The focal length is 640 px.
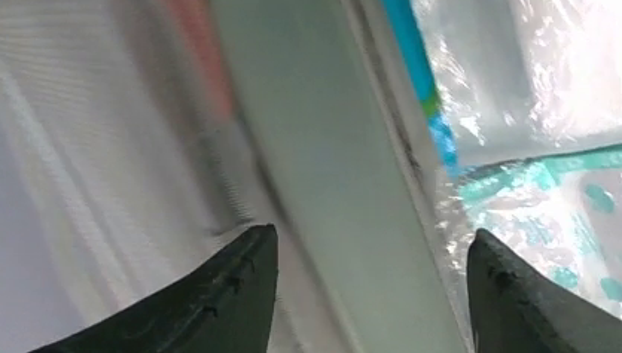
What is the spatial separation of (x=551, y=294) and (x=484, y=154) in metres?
0.097

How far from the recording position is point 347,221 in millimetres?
198

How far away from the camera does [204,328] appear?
8.8cm

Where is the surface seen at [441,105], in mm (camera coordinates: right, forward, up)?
(40, 190, 22)

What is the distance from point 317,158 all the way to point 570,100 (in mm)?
72

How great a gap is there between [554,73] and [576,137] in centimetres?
2.2

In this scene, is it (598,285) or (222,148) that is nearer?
(222,148)

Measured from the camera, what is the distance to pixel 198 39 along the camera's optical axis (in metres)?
0.143

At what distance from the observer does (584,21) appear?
151 mm

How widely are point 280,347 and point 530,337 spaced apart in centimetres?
11.5

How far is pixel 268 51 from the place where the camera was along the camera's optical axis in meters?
0.165

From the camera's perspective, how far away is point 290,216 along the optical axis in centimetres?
17.0

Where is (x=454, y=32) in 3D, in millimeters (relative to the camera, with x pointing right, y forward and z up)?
(40, 173, 40)

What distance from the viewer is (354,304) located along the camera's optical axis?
197 millimetres

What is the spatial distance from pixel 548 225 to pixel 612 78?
0.068m

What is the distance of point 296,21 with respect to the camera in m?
0.179

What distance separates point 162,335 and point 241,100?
81 mm

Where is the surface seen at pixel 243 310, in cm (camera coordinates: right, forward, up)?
(-1.1, 10.9, -2.2)

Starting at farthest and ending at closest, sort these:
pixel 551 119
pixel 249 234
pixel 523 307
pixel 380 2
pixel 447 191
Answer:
pixel 447 191
pixel 380 2
pixel 551 119
pixel 249 234
pixel 523 307

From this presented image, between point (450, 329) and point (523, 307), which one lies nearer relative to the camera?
point (523, 307)

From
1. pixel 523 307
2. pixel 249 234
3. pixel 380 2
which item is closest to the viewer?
pixel 523 307

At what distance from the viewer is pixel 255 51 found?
0.159m

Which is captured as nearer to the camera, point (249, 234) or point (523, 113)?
point (249, 234)
